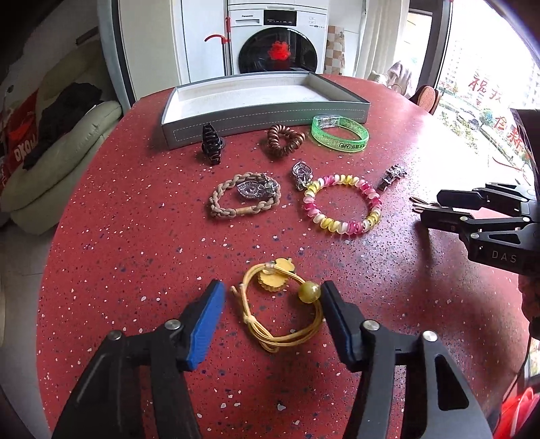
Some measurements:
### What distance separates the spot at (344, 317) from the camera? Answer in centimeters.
8.1 cm

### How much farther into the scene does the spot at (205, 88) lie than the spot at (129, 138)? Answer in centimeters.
6.7 cm

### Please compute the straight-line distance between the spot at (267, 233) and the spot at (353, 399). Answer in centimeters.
12.8 cm

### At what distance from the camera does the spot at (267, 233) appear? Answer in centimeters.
15.1 cm

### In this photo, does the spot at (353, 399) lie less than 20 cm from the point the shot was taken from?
yes

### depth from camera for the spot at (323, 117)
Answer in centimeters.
23.8 cm

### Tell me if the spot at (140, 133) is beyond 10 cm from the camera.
yes

